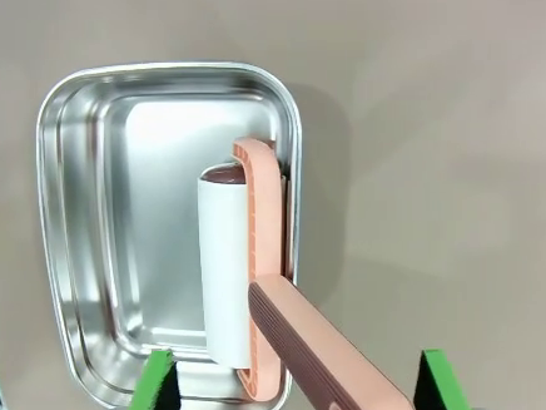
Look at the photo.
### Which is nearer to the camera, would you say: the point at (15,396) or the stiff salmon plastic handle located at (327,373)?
The stiff salmon plastic handle located at (327,373)

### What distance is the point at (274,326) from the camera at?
~18.1 centimeters

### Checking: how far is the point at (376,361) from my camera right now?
~27.9 centimeters

